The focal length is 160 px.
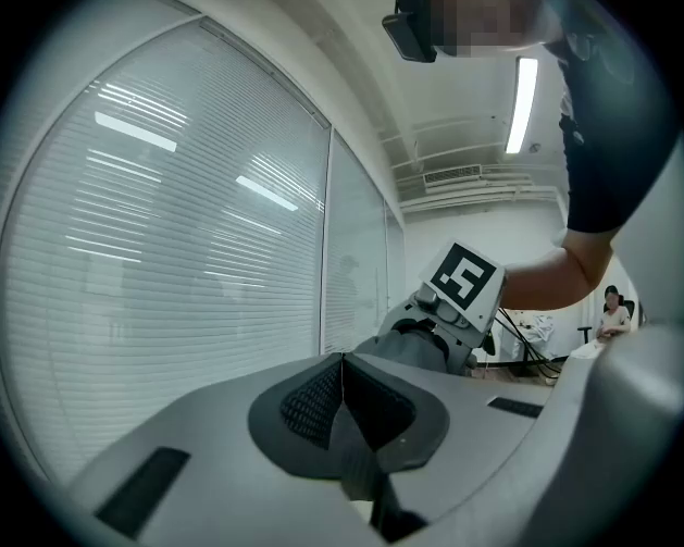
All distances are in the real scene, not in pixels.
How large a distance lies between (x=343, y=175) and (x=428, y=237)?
214.6 cm

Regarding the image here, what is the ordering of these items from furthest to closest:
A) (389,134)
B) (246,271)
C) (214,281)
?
(389,134), (246,271), (214,281)

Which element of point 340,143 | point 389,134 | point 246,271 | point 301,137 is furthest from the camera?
point 389,134

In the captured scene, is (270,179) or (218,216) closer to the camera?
(218,216)

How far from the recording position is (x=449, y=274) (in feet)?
0.51

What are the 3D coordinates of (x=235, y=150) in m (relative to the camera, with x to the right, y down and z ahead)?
(-0.365, -0.422, 0.424)

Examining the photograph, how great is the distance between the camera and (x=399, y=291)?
2.06 metres

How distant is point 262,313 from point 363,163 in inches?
57.30

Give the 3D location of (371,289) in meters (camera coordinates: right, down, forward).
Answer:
(0.228, 0.127, 1.257)

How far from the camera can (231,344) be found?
41.9 centimetres

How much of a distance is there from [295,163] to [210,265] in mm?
581

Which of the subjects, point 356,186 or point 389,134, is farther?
point 389,134

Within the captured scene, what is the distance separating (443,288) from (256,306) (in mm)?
532

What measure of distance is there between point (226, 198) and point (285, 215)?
238 mm

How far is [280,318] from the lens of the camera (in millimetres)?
580

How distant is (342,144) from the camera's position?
1031 millimetres

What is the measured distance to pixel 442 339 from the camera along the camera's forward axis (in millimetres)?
169

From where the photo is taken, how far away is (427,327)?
7.75 inches

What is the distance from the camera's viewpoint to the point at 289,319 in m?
0.62

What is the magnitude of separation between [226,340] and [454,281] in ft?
1.84

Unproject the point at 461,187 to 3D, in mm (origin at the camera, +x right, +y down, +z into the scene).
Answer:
(1774, -1276, 1951)

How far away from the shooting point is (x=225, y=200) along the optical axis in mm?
418

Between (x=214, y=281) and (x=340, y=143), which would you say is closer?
(x=214, y=281)
